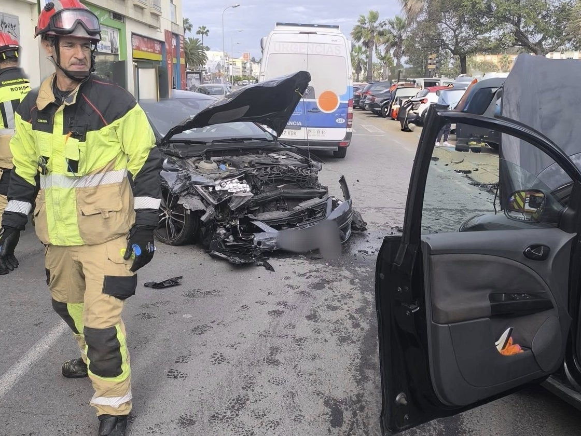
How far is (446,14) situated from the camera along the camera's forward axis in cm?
3205

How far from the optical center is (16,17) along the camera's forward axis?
485 inches

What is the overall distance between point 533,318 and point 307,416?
128 centimetres

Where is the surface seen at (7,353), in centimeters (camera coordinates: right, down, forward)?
(-181, 86, 327)

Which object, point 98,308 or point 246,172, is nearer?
point 98,308

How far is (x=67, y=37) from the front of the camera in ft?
7.87

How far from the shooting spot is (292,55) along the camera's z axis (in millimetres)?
10242

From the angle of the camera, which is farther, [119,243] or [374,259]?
[374,259]

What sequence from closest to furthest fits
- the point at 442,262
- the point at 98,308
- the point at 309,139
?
the point at 442,262, the point at 98,308, the point at 309,139

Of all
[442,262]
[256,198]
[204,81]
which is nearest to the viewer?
[442,262]

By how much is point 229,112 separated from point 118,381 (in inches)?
143

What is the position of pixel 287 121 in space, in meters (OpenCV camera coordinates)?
(-0.04, -1.17, 6.20)

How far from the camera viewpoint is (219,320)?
384cm

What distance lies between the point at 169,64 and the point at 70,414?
26.9 m

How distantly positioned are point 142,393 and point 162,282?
1.67 metres

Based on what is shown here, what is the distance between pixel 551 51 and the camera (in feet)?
91.8

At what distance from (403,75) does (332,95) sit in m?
45.2

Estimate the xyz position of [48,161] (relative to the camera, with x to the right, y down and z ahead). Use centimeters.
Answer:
(-115, -27, 242)

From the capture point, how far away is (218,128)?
655cm

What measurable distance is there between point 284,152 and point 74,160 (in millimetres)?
4003

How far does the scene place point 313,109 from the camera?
10841 mm

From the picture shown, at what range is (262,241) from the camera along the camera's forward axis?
501cm

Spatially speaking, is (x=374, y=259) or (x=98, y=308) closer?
(x=98, y=308)
